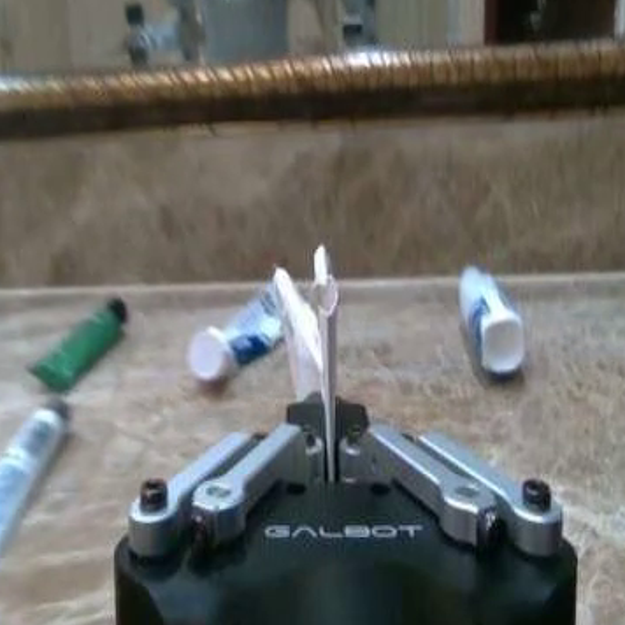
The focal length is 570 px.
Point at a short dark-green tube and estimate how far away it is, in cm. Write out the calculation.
Position in the image: (79, 346)
Endpoints: (44, 383), (127, 310)
Apparent size = sqrt((127 - 44)^2 + (383 - 310)^2) = 111 px
Real size: about 9.6 cm
Distance from the camera = focal length * real size / apparent size = 570 * 9.6 / 111 = 49.3 cm
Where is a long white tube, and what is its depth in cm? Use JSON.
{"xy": [0, 485], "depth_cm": 34.2}
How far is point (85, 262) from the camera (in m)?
0.638
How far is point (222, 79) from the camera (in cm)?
57.3
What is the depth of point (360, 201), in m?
0.600
